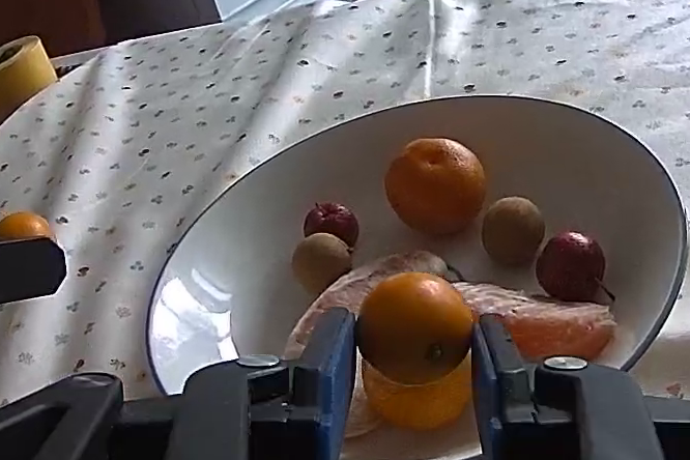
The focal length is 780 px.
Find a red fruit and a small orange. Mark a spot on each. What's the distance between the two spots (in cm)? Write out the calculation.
Red fruit: pixel (572, 261), depth: about 27.5 cm
Small orange: pixel (434, 181), depth: about 32.1 cm
Offset in the image plane: about 5.6 cm
Depth offset = 32.1 - 27.5 = 4.6 cm
Straight-line distance = sqrt(offset in the image plane^2 + depth offset^2) = sqrt(5.6^2 + 4.6^2) = 7.2 cm
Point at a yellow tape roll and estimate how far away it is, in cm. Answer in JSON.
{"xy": [13, 74], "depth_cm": 60.7}
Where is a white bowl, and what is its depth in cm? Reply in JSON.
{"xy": [227, 298], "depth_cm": 31.5}
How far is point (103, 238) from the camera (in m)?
0.41
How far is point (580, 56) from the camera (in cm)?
45.5
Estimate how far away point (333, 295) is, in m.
0.29
